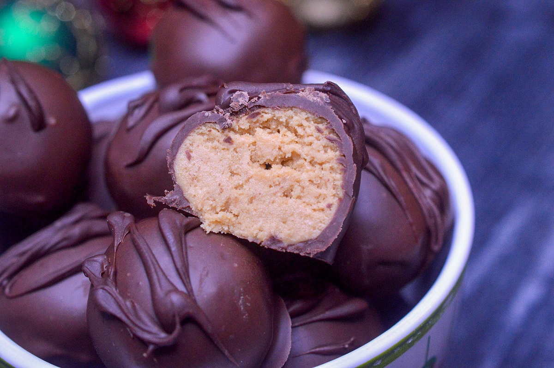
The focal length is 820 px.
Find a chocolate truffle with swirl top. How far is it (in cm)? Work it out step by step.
Pixel: (272, 165)
Opposite edges: (169, 165), (364, 165)
Size in pixels = 364 - 169 = 195 px
Real size ~ 3.2 cm
Distance from the camera = focal length * real size / size in pixels = 820 * 3.2 / 195 = 13.5 cm
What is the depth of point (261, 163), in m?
0.138
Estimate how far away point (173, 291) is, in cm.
12.6
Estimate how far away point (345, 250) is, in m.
0.144
